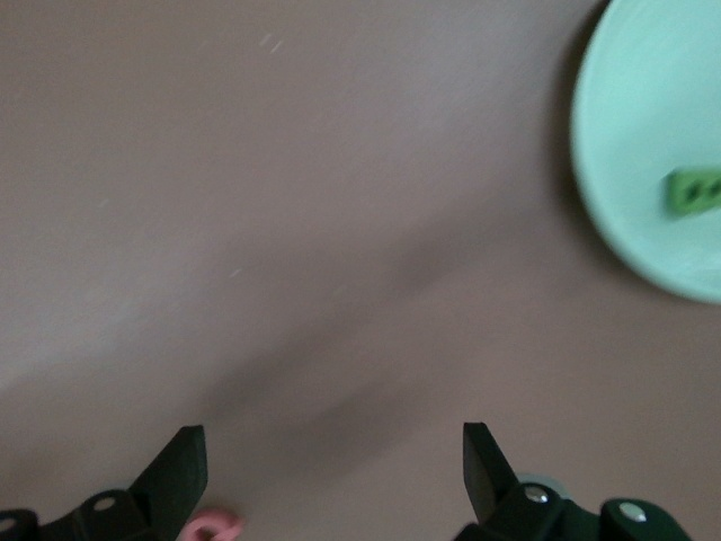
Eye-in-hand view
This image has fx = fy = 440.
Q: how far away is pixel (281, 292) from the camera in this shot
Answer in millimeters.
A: Maybe 263 mm.
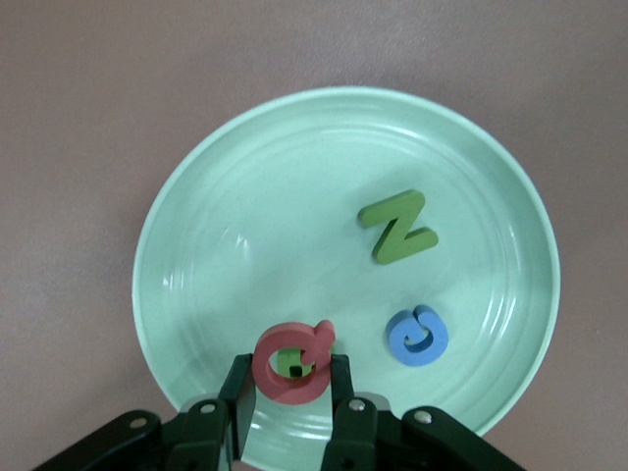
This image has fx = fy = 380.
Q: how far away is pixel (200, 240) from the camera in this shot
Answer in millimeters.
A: Maybe 188 mm.
